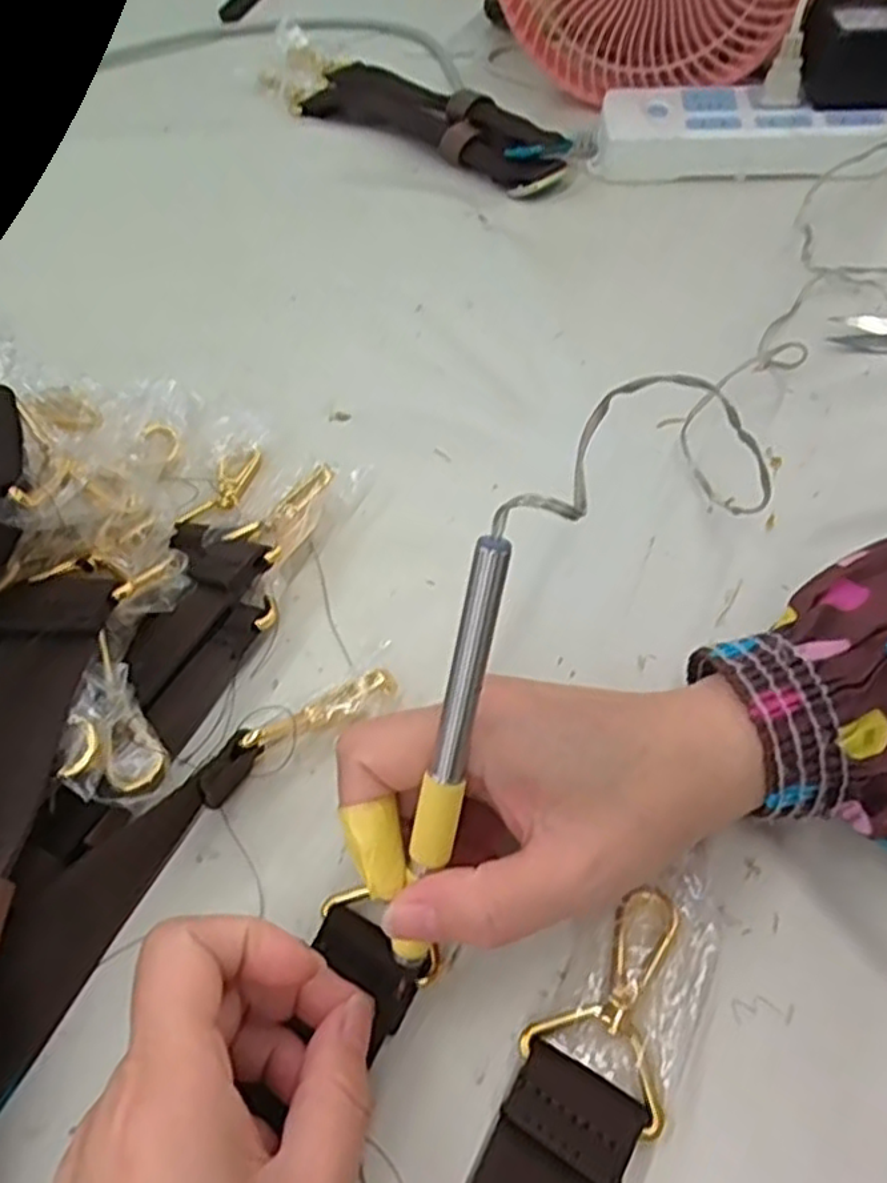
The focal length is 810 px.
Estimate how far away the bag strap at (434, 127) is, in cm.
58.7
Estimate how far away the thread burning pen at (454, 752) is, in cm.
21.4
